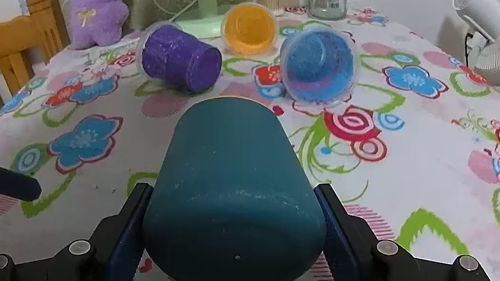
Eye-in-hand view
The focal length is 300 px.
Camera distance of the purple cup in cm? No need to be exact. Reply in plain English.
I'd estimate 31 cm.
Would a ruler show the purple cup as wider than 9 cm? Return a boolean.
False
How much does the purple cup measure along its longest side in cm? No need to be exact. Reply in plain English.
It's about 10 cm long.
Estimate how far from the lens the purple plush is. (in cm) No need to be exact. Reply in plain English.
It's about 53 cm away.
